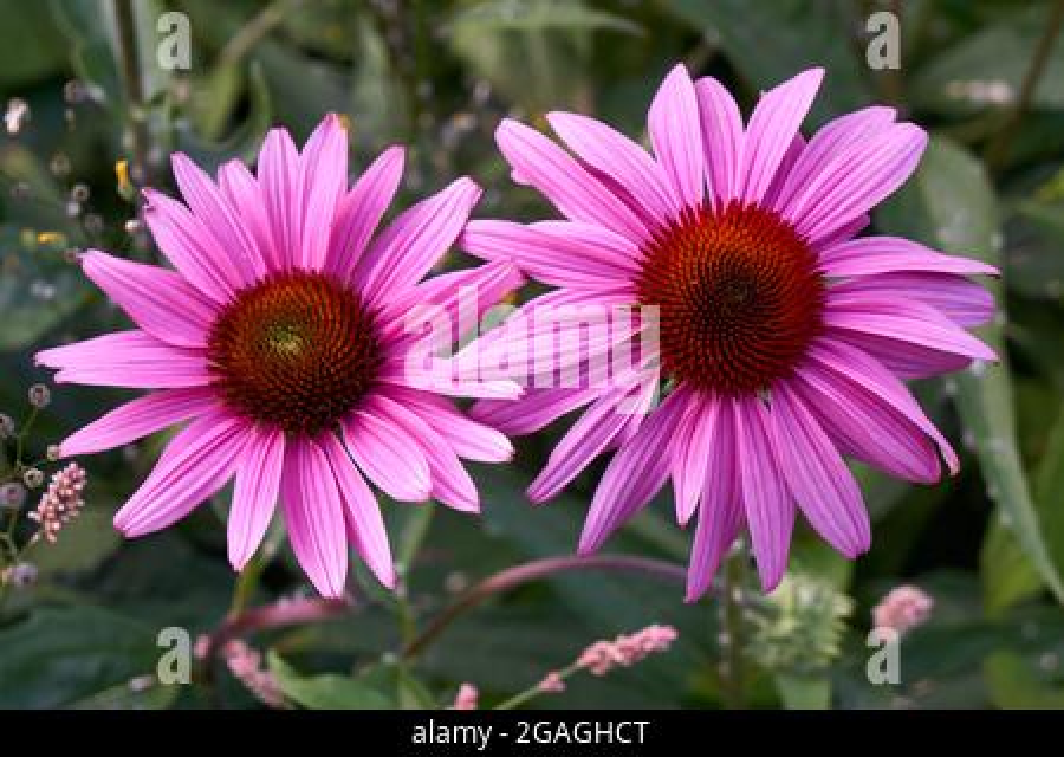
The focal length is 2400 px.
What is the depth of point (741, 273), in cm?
43.1
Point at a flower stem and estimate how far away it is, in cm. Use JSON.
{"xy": [535, 576], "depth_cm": 49.7}
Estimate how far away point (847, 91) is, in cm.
61.0
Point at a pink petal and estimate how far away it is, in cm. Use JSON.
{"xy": [717, 502], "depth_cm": 43.0}
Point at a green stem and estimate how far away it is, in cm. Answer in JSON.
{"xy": [731, 630], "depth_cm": 50.3}
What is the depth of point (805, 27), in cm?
61.3
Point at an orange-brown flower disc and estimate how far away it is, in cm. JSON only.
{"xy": [731, 299], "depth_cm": 43.3}
